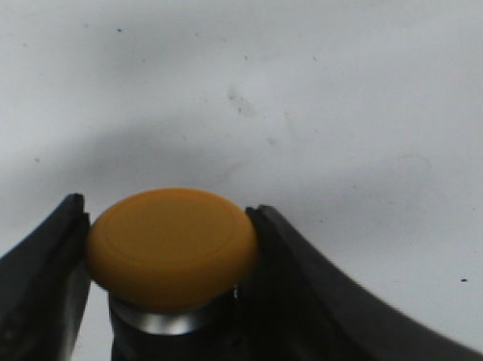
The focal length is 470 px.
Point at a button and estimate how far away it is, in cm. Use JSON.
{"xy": [169, 248], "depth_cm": 9.6}
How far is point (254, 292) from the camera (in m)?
0.10
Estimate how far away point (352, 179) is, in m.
0.21
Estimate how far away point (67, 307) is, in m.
0.09
